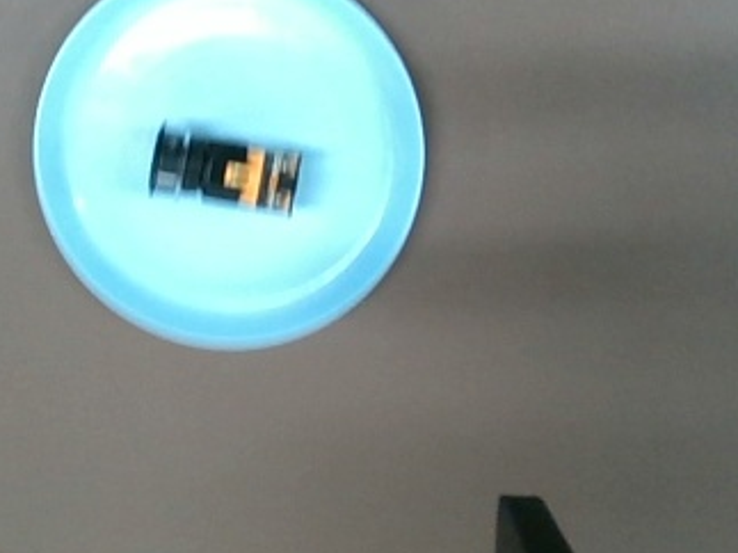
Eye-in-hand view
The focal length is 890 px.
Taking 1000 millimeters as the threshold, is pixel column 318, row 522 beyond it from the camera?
no
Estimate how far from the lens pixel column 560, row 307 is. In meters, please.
The camera is separated from pixel column 560, row 307 by 0.454 meters.
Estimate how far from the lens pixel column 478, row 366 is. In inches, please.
Measured from the camera, pixel column 478, row 366 is 18.1 inches away.
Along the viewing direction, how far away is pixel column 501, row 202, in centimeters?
The camera is separated from pixel column 501, row 202 by 43.9 centimeters.
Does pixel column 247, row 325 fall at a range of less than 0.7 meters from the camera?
yes
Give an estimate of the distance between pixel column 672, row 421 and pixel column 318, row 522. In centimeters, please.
The real-world distance between pixel column 672, row 421 and pixel column 318, row 522 is approximately 19.0 centimeters.
